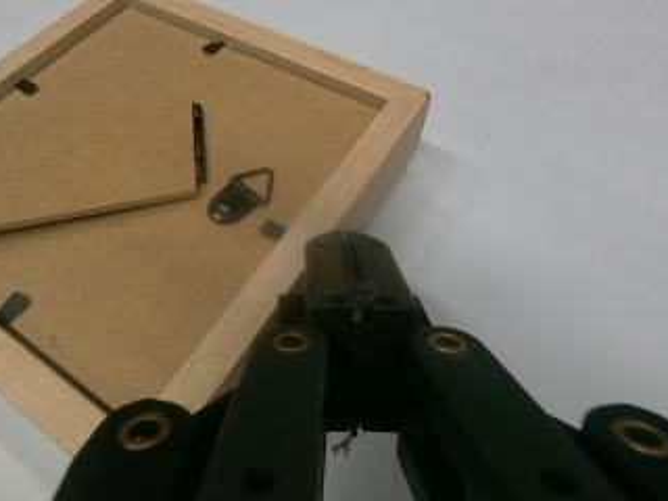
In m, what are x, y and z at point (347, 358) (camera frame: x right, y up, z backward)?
(0.002, -0.017, -0.073)

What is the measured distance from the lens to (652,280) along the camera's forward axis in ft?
0.441

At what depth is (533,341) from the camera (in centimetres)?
12.4

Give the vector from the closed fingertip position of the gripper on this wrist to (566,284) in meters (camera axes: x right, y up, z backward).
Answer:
(0.066, -0.001, -0.020)

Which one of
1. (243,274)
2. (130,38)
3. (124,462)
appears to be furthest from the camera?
(130,38)

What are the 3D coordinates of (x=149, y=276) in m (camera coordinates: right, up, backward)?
(-0.041, -0.006, -0.098)

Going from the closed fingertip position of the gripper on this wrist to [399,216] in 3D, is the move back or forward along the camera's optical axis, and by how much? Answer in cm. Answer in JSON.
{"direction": "forward", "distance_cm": 3.0}

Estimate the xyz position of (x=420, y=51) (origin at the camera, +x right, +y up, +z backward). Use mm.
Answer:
(34, 79, -182)

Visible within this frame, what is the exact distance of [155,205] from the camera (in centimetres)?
10.7

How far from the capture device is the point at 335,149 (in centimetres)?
12.0

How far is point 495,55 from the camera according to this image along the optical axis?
18.2cm

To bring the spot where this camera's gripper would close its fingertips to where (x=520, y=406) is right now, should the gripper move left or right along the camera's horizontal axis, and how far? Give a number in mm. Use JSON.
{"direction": "right", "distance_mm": 23}

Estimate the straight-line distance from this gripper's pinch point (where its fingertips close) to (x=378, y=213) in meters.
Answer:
0.038

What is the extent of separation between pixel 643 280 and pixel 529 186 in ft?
0.135

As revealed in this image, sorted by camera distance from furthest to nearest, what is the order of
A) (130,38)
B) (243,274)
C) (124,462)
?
(130,38), (243,274), (124,462)

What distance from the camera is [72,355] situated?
89 mm

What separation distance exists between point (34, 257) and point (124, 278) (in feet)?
0.073

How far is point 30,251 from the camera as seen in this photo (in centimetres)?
9.9

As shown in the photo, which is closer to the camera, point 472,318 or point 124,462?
point 124,462

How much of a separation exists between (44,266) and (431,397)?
0.088 meters

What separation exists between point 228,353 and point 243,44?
10.0 cm

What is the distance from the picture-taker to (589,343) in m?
0.124

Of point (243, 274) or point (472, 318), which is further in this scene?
point (472, 318)

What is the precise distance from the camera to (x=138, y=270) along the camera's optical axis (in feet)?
0.324

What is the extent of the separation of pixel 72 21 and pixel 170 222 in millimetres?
94

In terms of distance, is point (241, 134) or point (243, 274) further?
point (241, 134)
